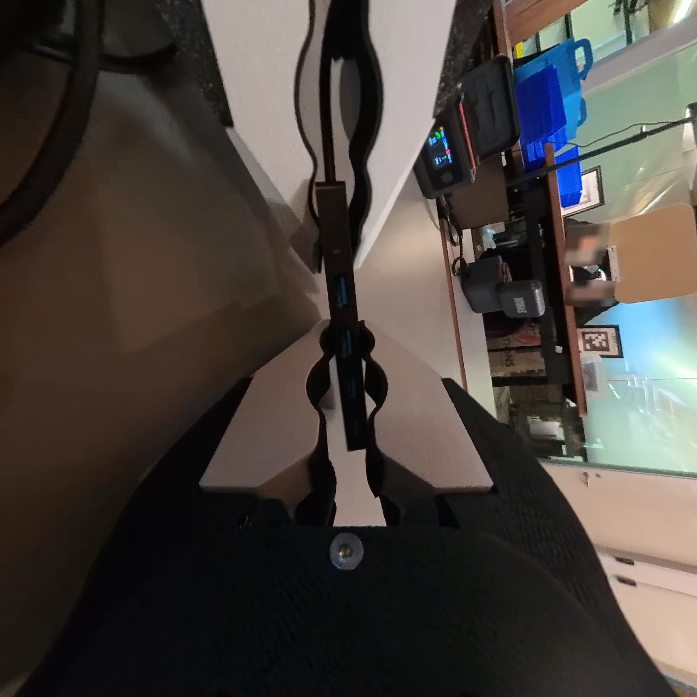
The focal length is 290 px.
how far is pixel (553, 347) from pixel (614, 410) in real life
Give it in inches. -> Looks like 100.5 inches.
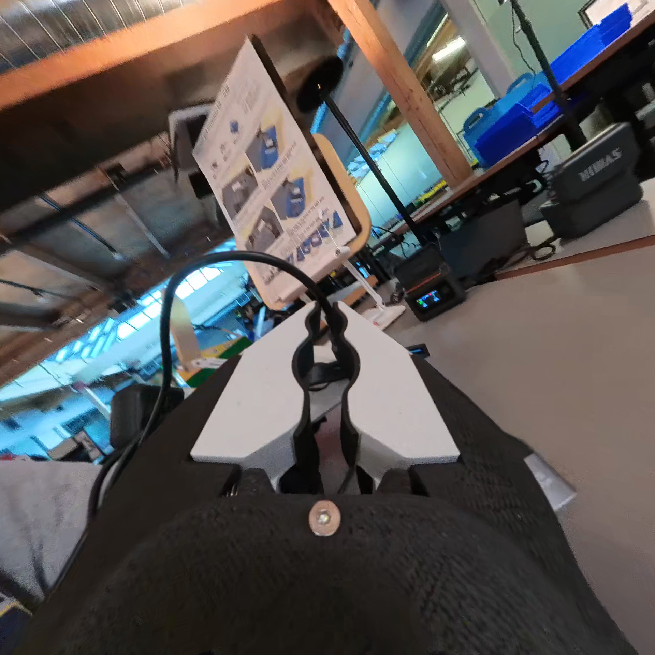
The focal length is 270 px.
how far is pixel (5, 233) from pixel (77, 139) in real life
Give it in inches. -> Looks like 74.3 inches.
